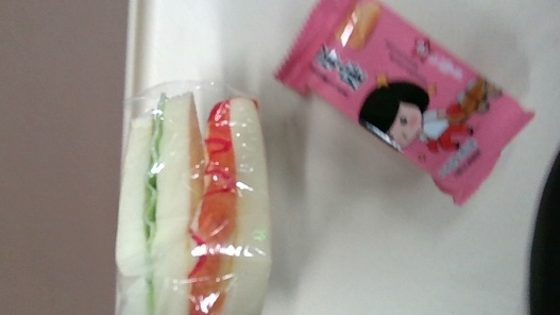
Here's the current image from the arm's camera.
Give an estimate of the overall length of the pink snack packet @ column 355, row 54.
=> ~4.4 in
